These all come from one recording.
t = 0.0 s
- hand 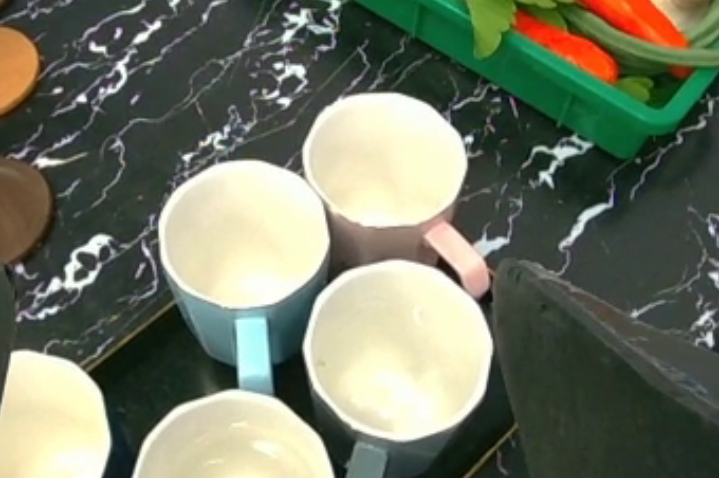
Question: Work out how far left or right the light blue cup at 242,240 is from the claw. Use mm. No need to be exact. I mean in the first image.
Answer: 10 to the left

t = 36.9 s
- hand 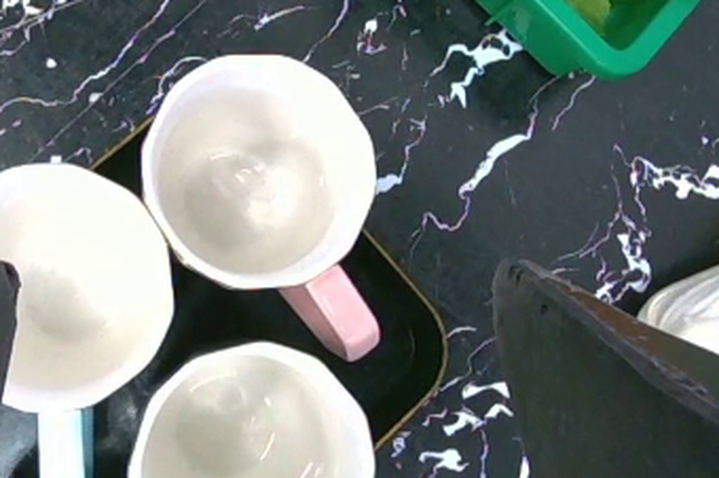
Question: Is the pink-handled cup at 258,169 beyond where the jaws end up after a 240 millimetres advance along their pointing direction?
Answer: No

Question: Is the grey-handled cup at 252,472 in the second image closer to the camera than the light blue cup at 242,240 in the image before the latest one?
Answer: Yes

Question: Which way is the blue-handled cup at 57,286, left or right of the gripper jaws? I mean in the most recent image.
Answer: left

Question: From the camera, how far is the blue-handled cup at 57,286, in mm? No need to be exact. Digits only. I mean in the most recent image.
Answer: 283

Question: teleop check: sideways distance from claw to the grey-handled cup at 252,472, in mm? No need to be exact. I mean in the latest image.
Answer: 3 to the left

